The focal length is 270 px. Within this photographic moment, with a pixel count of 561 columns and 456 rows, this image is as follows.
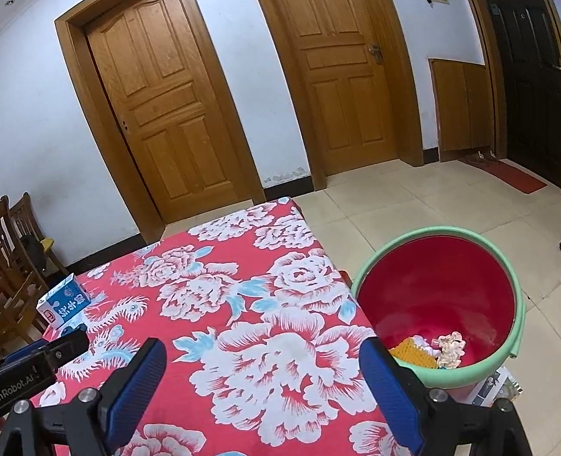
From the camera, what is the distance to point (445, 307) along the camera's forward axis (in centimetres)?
41.8

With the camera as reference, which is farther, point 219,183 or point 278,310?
point 219,183

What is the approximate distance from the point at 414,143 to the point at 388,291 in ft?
6.279

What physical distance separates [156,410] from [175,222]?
210.4 cm

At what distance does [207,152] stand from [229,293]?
69.85 inches

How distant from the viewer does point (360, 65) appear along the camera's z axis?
1.746 m

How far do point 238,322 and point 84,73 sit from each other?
6.713ft

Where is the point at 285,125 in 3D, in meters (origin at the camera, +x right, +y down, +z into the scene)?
(0.044, -0.692, 1.708)

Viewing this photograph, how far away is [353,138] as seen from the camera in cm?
203.7

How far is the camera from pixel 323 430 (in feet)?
0.526

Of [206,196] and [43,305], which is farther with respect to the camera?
[206,196]

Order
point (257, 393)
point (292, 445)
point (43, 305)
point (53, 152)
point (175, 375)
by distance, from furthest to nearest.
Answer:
point (53, 152) → point (43, 305) → point (175, 375) → point (257, 393) → point (292, 445)

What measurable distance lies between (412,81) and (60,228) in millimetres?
3032

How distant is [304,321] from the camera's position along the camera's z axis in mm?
268

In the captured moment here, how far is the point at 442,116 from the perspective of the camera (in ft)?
5.812

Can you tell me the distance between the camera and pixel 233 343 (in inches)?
10.39

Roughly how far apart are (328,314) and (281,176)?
5.495ft

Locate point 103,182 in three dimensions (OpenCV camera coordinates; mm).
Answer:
(-1282, -380, 1637)

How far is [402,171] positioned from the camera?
1927 mm

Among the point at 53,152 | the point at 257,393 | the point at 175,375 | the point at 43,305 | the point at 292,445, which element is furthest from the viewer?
the point at 53,152

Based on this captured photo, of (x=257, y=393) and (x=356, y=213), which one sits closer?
(x=257, y=393)

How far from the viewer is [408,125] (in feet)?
6.103

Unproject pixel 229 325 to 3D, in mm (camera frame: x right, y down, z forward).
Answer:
(-58, 112, 288)
